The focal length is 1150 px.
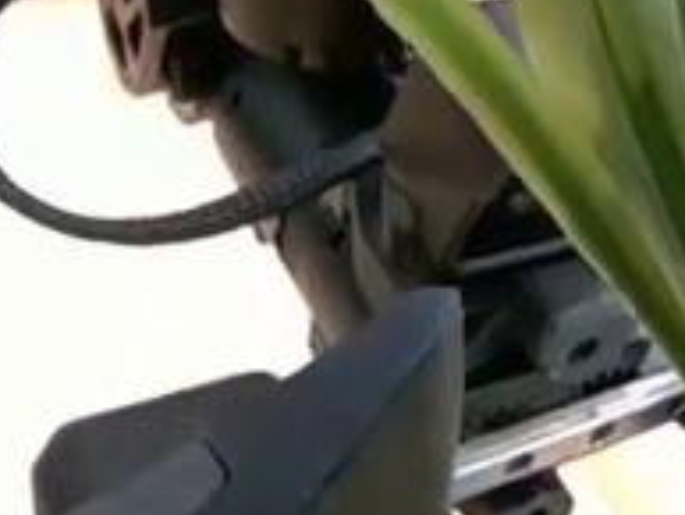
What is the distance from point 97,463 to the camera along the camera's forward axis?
0.193 metres

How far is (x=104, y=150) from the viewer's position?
1.610 feet

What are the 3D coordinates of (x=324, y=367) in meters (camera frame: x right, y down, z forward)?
(-0.001, 0.008, 0.090)

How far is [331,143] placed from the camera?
25.2cm

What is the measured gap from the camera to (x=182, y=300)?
41.4 cm

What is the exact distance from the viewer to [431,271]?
8.73 inches

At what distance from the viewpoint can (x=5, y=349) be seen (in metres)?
0.400

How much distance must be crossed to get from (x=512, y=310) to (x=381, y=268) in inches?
1.25

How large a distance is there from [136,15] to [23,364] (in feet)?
0.461

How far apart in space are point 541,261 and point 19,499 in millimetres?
191

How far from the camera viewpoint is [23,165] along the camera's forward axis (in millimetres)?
485

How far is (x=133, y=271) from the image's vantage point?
426 millimetres

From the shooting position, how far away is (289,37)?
0.825 ft

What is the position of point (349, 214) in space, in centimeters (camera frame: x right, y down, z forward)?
(0.3, -0.9, 24.2)

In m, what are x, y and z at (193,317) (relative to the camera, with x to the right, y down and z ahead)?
(-0.046, 0.019, 0.405)
